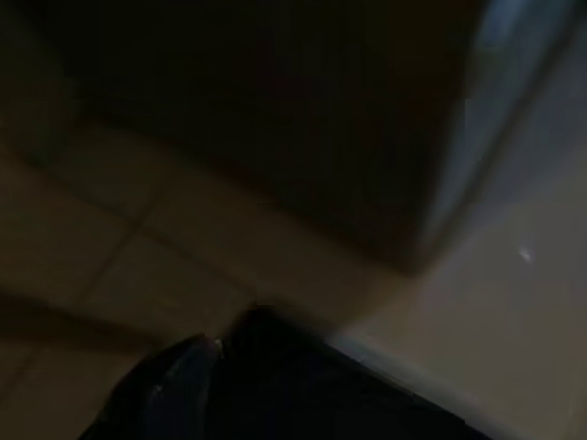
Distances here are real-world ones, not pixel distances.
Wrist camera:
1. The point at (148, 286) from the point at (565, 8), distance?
59 centimetres
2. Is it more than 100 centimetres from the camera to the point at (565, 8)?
no
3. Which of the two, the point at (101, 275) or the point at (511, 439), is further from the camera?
the point at (101, 275)
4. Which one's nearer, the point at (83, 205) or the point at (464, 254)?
the point at (464, 254)
